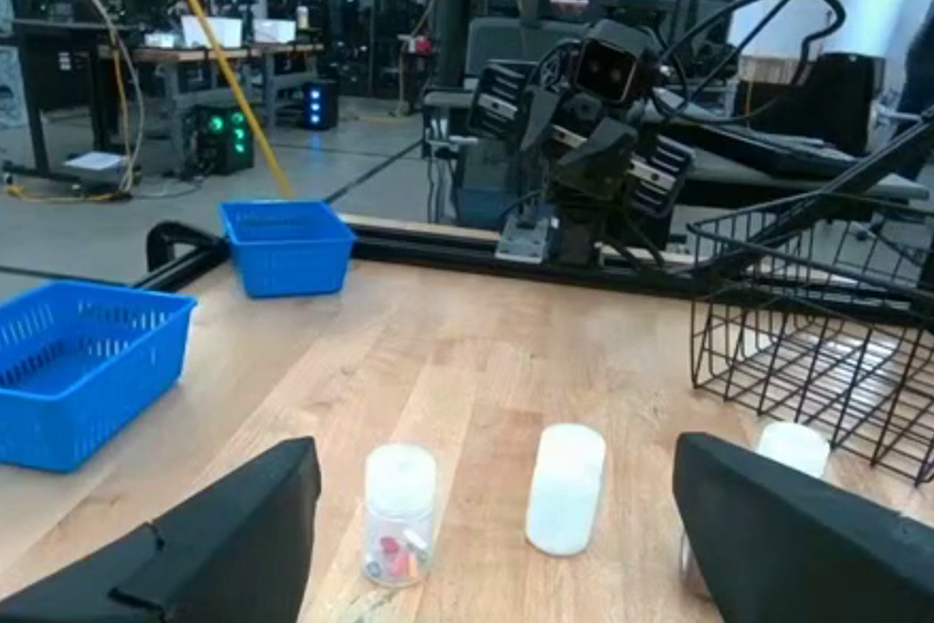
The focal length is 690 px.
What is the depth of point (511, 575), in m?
0.332
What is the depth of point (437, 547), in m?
0.347
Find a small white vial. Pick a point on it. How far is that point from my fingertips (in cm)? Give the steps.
Where the fingertips would meet: at (501, 458), depth ≈ 11.0 cm
Small white vial: at (571, 456), depth ≈ 32.8 cm
Forward = object depth - fingertip depth = 32.8 - 11.0 = 21.8 cm
Right of the fingertips ≈ 5.4 cm
Down from the fingertips ≈ 3.7 cm
Total distance = √(forward² + right² + down²) = √(21.8² + 5.4² + 3.7²) = 22.8 cm
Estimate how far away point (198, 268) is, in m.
0.680
